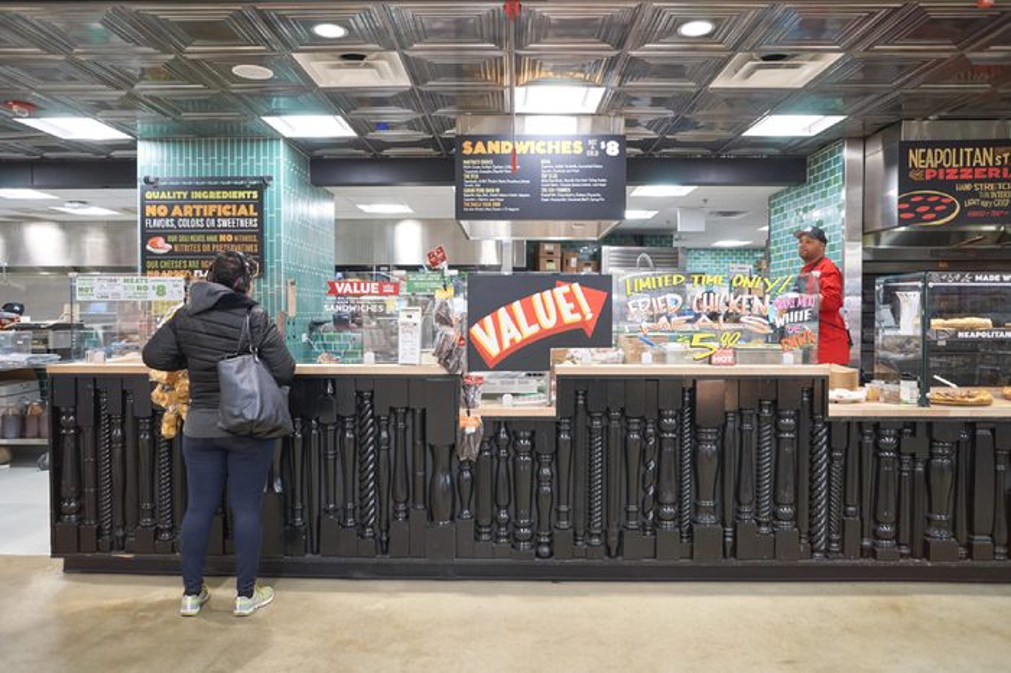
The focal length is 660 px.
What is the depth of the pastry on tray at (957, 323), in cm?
349.8
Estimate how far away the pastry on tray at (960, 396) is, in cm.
340.2
